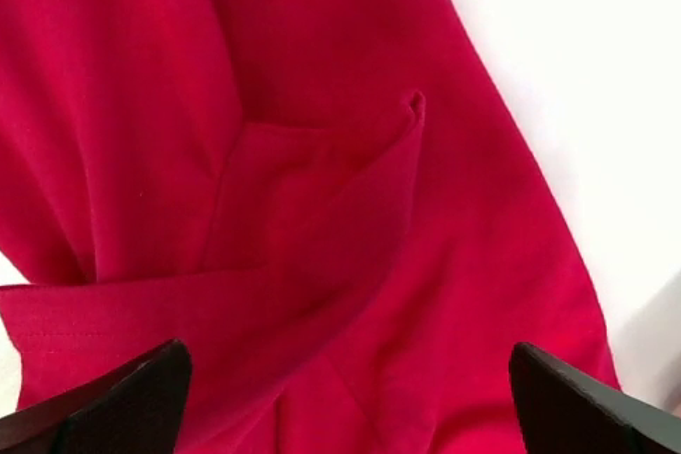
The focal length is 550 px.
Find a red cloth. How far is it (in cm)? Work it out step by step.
Pixel: (252, 156)
Edge pixels: (15, 343), (512, 121)
Apparent size = √((512 − 15)² + (343 − 121)²) = 544 px
Real size ≈ 17.4 cm
Depth = focal length × real size / apparent size = 550 × 17.4 / 544 = 17.6 cm
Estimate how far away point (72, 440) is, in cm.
9.1
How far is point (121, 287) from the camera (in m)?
0.158
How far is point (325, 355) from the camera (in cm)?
20.2
